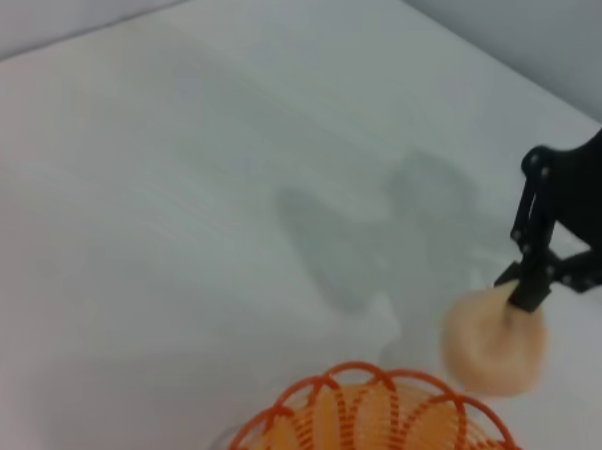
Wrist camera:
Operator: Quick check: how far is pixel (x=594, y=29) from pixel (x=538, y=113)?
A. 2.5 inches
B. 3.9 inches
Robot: B. 3.9 inches
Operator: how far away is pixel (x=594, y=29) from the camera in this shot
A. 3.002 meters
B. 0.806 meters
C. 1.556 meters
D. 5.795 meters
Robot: B. 0.806 meters
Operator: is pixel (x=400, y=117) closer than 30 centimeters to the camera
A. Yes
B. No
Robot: B. No
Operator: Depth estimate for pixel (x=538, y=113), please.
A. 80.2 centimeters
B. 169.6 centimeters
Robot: A. 80.2 centimeters
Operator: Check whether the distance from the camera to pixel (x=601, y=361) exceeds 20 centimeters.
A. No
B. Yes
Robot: B. Yes
